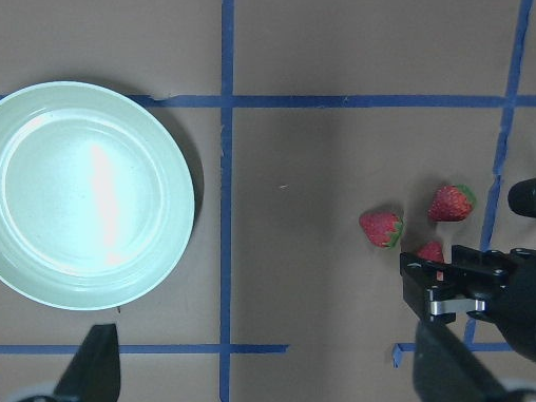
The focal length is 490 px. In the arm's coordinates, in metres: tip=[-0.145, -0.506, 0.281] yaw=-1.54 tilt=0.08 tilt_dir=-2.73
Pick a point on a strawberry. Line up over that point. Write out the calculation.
Strawberry: pixel (382, 227)
Where the gripper would land: (241, 171)
Offset right in the image ≈ 0.120 m
Offset up in the image ≈ -0.047 m
Image right, in the arm's axes = (cos(yaw), sin(yaw)) = (cos(-1.54), sin(-1.54)) = (0.031, -1.000)
Image up, in the arm's axes = (-sin(yaw), cos(yaw)) = (1.000, 0.031)
Move = offset right × image right + offset up × image up = 0.120 × (0.031, -1.000) + (-0.047) × (1.000, 0.031) = (-0.043, -0.121) m
Target = tip + move = (-0.145, -0.506) + (-0.043, -0.121) = (-0.188, -0.627) m
Distance to move = √((-0.043)² + (-0.121)²) = 0.128 m
Lined up before the move (within 0.02 m)? 0.128 ≥ 0.02, so no
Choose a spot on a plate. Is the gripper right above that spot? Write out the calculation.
Plate: pixel (75, 188)
Where the gripper would land: (241, 171)
Offset right in the image ≈ -0.144 m
Offset up in the image ≈ -0.011 m
Image right, in the arm's axes = (cos(yaw), sin(yaw)) = (cos(-1.54), sin(-1.54)) = (0.031, -1.000)
Image up, in the arm's axes = (-sin(yaw), cos(yaw)) = (1.000, 0.031)
Move = offset right × image right + offset up × image up = -0.144 × (0.031, -1.000) + (-0.011) × (1.000, 0.031) = (-0.015, 0.144) m
Target = tip + move = (-0.145, -0.506) + (-0.015, 0.144) = (-0.160, -0.362) m
Distance to move = √((-0.015)² + 0.144²) = 0.145 m
Lined up (within 0.02 m)? 0.145 ≥ 0.02, so no
